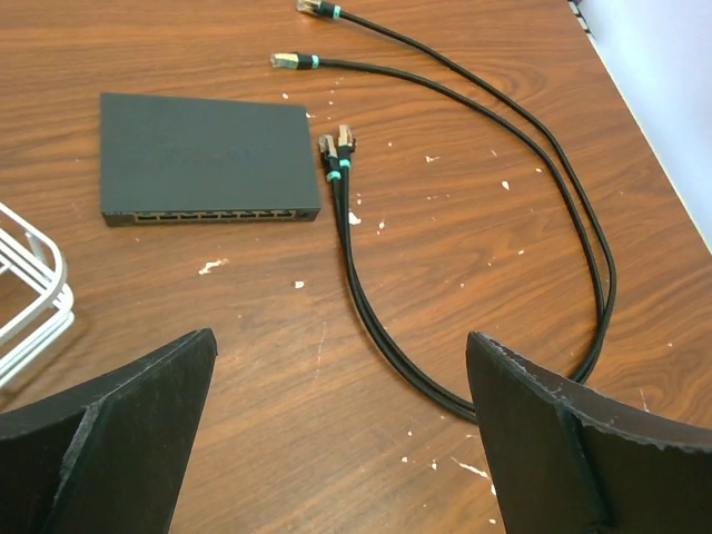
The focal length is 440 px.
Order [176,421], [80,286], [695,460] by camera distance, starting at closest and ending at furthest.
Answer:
[695,460] < [176,421] < [80,286]

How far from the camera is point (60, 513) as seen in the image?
72 millimetres

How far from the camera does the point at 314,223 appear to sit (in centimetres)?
37.4

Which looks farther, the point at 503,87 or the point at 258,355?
the point at 503,87

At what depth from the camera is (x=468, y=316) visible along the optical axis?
396mm

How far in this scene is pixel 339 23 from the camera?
1.507ft

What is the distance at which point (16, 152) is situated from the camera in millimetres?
312

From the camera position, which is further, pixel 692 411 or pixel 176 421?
pixel 692 411

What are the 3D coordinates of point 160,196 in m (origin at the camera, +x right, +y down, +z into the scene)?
(-0.147, -0.054, 0.312)

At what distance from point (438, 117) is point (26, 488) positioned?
1.521 feet

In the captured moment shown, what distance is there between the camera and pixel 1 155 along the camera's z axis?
309 millimetres

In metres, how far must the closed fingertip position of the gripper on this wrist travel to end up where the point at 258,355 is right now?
0.194

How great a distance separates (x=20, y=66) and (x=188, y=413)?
361mm

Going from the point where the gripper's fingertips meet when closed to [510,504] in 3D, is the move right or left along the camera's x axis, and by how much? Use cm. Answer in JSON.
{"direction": "right", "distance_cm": 4.5}

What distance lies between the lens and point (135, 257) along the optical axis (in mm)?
317

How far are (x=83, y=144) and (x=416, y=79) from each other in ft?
1.059

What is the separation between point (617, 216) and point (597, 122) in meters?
0.134

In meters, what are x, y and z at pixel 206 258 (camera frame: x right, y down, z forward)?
(-0.121, -0.009, 0.334)

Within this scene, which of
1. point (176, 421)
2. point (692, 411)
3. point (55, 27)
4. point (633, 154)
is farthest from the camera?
point (633, 154)

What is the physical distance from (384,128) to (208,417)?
1.007 ft

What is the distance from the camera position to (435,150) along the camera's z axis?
447 millimetres

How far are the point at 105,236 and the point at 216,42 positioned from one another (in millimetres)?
212

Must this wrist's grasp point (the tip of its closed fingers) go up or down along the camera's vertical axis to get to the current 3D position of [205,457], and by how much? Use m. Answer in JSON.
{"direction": "down", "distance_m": 0.103}

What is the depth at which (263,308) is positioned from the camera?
1.103 feet

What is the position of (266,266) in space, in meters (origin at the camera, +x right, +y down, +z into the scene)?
(-0.078, -0.003, 0.348)

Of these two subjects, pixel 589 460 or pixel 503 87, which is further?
pixel 503 87

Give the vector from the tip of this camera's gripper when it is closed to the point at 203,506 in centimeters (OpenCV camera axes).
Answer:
(-9.7, 13.1, 13.4)
